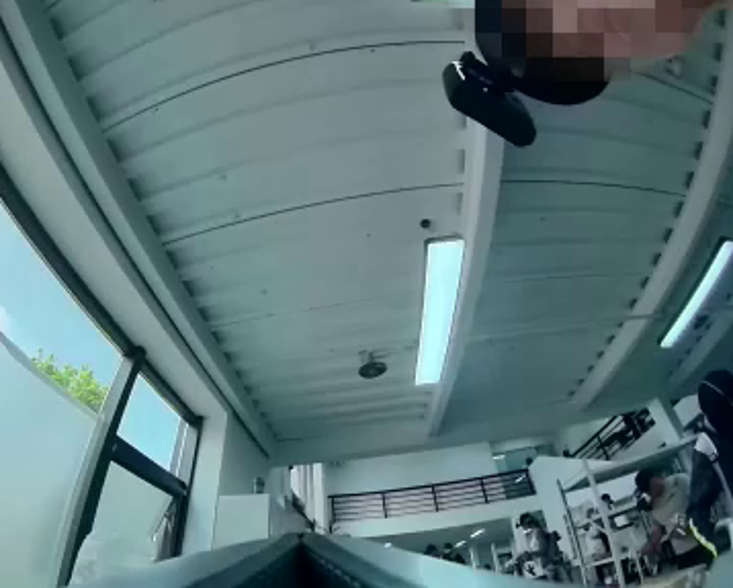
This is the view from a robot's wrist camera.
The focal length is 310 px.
From the camera, how far is pixel column 185, row 347 in feet?
6.1
Find the distance between pixel column 514, row 228 and the camera. In feet, please.
6.7
Which is farther away in this picture, pixel column 195, row 453 or pixel column 127, row 234?
pixel column 195, row 453
Estimate the distance that separates pixel column 185, row 347 and pixel column 95, row 343. In feet, please.
2.0
Please tell me whether pixel column 95, row 343 or pixel column 203, row 513 is farther from the camera.
pixel column 203, row 513
Work out how far pixel column 277, row 103 is from the camera's viewpoint. In feet, please.
4.6
How far is it from pixel column 203, row 513 over to pixel column 195, row 453 in feet?
1.7
Pixel column 127, row 234 to pixel column 514, row 228, how far in feet?
7.5
